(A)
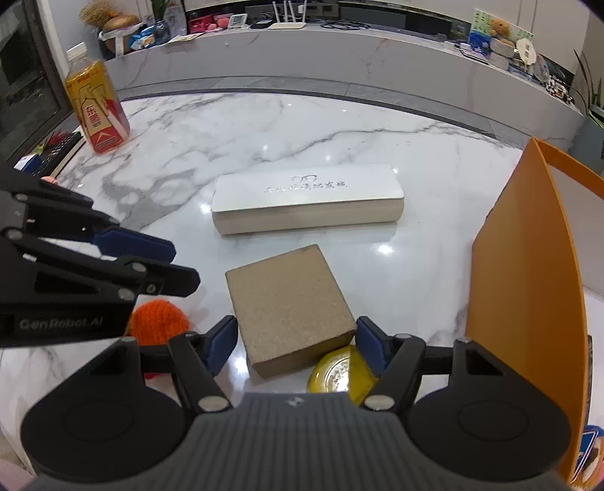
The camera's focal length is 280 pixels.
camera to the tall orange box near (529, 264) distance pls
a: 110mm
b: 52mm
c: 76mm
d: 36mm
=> a
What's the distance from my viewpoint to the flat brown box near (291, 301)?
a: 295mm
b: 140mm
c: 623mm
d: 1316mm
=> b
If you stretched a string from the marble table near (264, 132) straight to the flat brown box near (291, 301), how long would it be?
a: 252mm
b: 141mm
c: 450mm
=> a
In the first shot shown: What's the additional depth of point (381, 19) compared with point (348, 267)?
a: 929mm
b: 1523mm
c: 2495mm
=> a
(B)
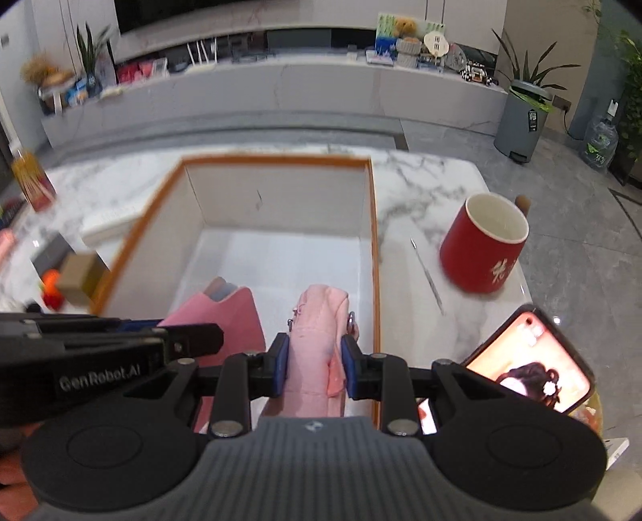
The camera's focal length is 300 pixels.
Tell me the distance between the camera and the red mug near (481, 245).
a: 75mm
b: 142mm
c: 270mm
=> c
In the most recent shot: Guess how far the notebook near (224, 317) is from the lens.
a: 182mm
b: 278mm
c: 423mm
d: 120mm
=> a
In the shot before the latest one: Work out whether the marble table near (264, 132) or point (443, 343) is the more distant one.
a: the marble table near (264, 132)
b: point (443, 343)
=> a
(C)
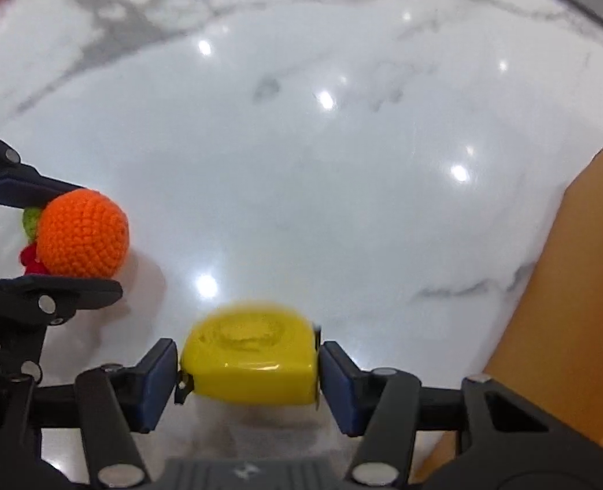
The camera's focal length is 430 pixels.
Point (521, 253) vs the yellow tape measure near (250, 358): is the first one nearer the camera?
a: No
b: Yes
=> a
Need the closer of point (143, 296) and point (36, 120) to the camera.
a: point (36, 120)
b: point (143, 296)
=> b
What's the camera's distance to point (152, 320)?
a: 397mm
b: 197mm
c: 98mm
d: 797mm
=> b
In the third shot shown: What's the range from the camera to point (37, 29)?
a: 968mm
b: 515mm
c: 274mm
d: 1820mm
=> c
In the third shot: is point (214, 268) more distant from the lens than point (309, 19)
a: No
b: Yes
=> a
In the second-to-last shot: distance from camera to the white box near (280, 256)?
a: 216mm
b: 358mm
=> b
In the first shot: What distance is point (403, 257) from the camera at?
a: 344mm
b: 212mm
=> b
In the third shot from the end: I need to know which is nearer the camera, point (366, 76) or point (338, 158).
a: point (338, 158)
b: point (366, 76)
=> a
